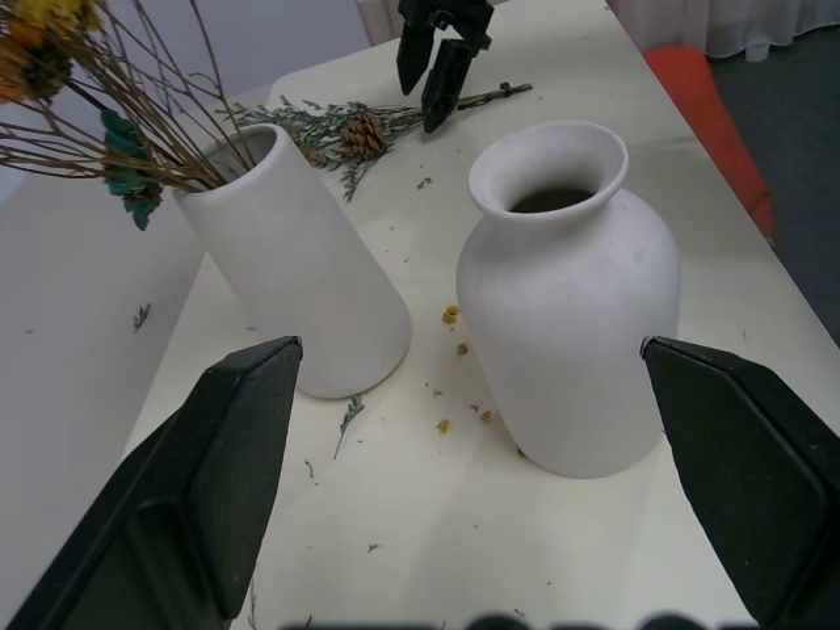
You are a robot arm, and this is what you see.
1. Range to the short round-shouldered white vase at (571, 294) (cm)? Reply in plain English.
From where the picture was taken, the short round-shouldered white vase at (571, 294) is about 15.1 cm away.
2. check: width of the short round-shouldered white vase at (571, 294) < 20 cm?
yep
